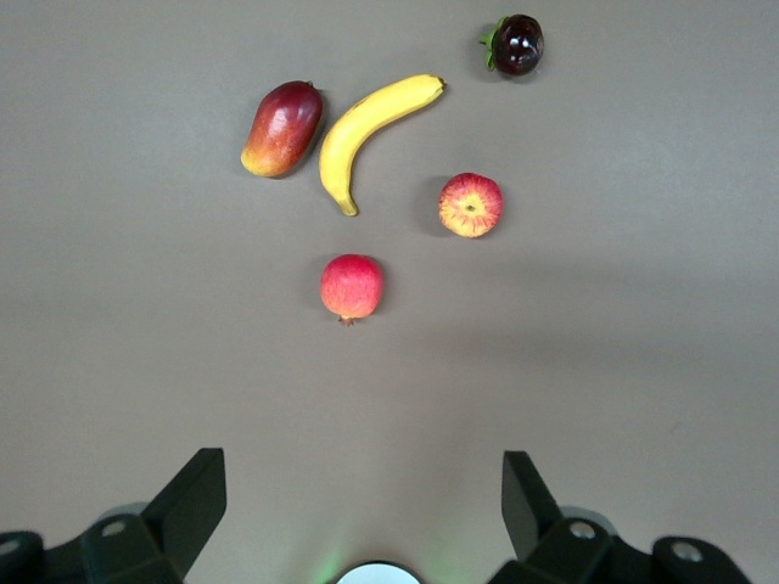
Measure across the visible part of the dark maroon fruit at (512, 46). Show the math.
Physical span ≈ 5.9 cm
Edges: (487, 53), (542, 38)
Span in pixels = sqrt((542 - 487)^2 + (53 - 38)^2) = 57 px
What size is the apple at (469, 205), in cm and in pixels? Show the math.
Physical span ≈ 7.1 cm
Edges: (460, 235), (480, 175)
Span in pixels = sqrt((480 - 460)^2 + (235 - 175)^2) = 63 px
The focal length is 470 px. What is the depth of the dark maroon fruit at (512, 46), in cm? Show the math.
Distance from the camera = focal length * physical span / span in pixels = 470 * 5.9 / 57 = 48.6 cm
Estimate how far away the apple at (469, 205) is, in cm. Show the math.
Distance from the camera = focal length * physical span / span in pixels = 470 * 7.1 / 63 = 53.0 cm
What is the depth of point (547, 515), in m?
0.115
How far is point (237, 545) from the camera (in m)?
0.714
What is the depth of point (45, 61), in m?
0.572
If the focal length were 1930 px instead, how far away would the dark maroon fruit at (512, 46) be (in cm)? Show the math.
Distance from the camera = focal length * physical span / span in pixels = 1930 * 5.9 / 57 = 199.8 cm
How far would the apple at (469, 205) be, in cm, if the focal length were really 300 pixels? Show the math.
Distance from the camera = focal length * physical span / span in pixels = 300 * 7.1 / 63 = 33.8 cm
